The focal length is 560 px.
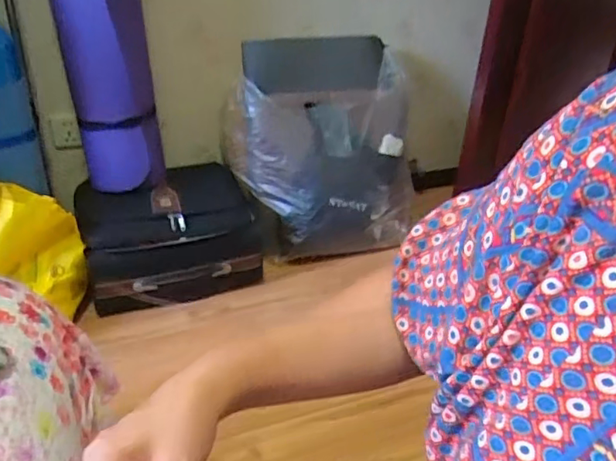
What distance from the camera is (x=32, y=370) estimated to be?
614mm

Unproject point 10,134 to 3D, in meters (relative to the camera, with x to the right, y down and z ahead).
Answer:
(-0.695, -0.223, 1.297)

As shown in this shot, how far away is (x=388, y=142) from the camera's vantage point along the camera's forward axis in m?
1.591

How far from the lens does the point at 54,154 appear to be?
1534mm

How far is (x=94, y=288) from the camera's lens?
1.336 meters

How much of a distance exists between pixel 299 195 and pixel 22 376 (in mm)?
1011

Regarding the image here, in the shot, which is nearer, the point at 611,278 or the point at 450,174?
the point at 611,278

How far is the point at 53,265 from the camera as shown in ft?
4.118

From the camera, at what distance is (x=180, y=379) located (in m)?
0.368

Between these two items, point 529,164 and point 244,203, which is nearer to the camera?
point 529,164

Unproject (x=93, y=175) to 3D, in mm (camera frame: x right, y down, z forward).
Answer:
(-618, -159, 1598)

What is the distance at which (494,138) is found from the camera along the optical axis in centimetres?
168.8

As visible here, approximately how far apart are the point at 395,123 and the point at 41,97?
966mm

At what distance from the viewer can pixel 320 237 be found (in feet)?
5.148

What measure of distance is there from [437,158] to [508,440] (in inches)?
71.38

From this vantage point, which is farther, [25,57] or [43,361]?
[25,57]

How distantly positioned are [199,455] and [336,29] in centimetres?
147.0

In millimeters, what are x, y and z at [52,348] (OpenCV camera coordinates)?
(-315, 145, 684)

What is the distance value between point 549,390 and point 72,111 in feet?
5.037

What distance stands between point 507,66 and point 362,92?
391 mm

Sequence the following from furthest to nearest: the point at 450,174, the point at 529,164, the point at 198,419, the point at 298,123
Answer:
the point at 450,174 > the point at 298,123 > the point at 198,419 > the point at 529,164

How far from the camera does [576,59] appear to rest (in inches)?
64.77

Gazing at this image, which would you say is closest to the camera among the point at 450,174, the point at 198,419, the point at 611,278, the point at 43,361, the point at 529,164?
the point at 611,278
